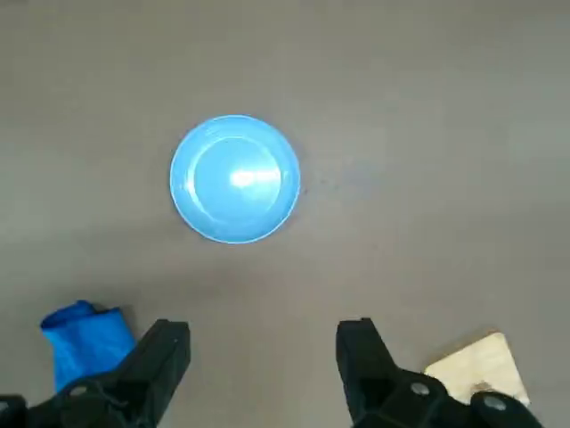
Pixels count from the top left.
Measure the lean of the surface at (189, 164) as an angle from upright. Around 64 degrees
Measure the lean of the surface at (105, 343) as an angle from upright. Around 82 degrees
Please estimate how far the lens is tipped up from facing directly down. Around 7 degrees
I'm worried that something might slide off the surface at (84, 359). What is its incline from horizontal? Around 30 degrees
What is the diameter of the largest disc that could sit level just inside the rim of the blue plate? Around 18 centimeters
